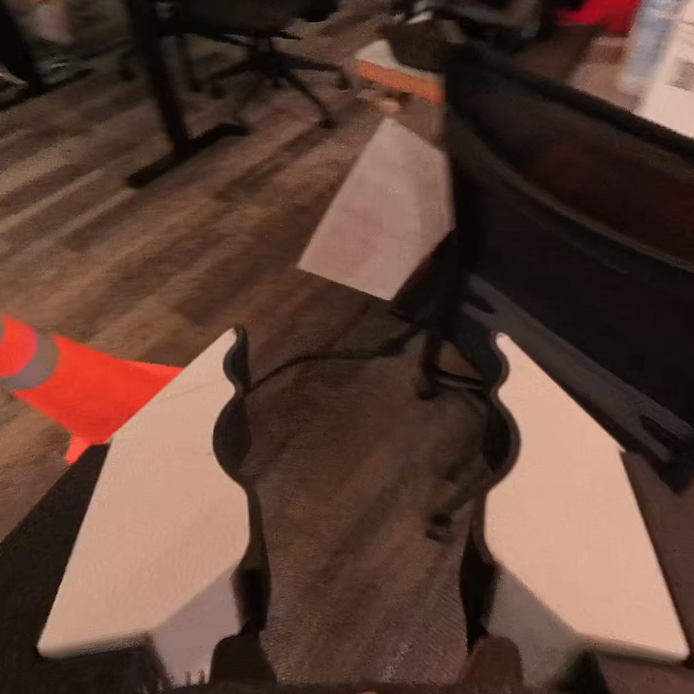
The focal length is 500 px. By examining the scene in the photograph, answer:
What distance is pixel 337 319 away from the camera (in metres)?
1.606

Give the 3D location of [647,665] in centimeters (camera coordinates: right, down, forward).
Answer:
(3.6, 3.8, 5.5)

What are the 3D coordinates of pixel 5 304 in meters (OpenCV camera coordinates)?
(-1.108, -0.125, 1.698)

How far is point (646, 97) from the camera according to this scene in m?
0.811

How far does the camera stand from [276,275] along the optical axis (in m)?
1.746

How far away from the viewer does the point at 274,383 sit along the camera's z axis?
1457 millimetres

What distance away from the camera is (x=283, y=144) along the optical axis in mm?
2283

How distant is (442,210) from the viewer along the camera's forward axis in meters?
1.204

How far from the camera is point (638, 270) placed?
421mm

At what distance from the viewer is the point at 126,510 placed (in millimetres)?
78

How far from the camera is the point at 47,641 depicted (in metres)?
0.060
